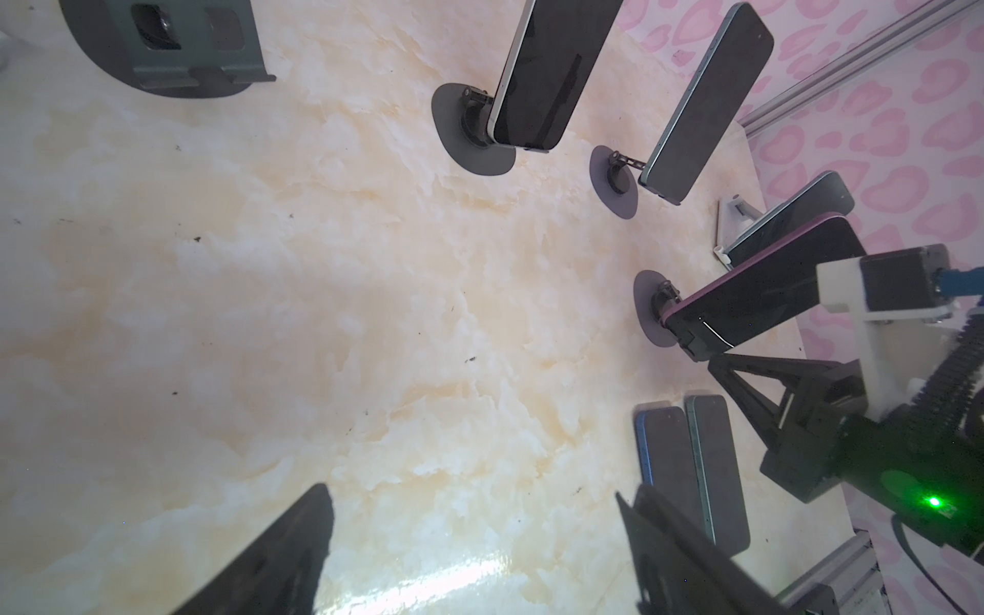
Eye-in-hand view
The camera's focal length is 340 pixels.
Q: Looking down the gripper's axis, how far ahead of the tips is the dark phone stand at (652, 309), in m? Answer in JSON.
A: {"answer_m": 0.276}
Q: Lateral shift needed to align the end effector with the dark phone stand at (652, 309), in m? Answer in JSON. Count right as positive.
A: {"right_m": 0.197}
